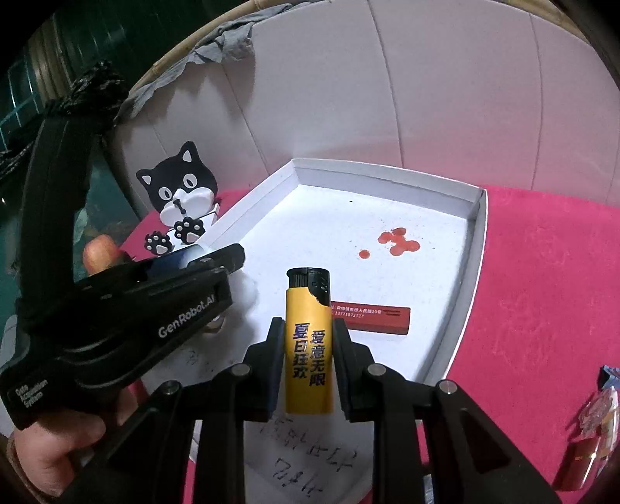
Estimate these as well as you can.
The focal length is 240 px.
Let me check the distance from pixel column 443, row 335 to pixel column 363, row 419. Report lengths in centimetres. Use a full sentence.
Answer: Pixel column 363, row 419 lies at a distance from pixel column 443, row 335 of about 11.2 cm.
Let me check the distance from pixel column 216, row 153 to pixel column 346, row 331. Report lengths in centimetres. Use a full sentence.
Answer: Pixel column 346, row 331 lies at a distance from pixel column 216, row 153 of about 34.9 cm.
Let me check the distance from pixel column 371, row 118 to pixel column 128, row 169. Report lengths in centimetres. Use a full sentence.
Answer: Pixel column 128, row 169 lies at a distance from pixel column 371, row 118 of about 53.0 cm.
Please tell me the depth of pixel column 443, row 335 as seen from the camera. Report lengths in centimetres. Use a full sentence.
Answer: The estimated depth of pixel column 443, row 335 from the camera is 14.5 cm.
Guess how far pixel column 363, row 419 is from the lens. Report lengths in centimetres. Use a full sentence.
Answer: Relative to the camera, pixel column 363, row 419 sits at a depth of 6.5 cm.
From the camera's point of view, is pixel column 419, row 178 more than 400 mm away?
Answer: no
